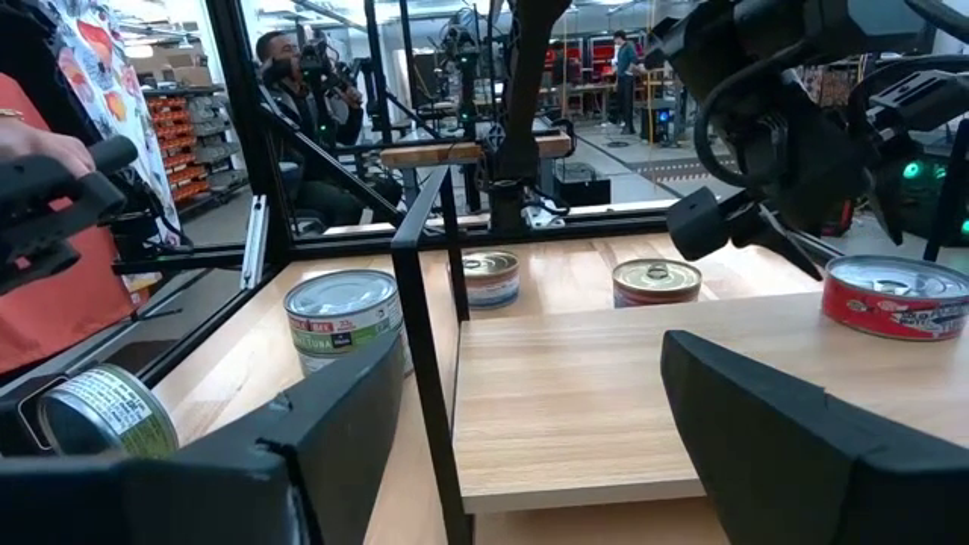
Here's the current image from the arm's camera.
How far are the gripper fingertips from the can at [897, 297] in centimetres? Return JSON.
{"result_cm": 35.2}
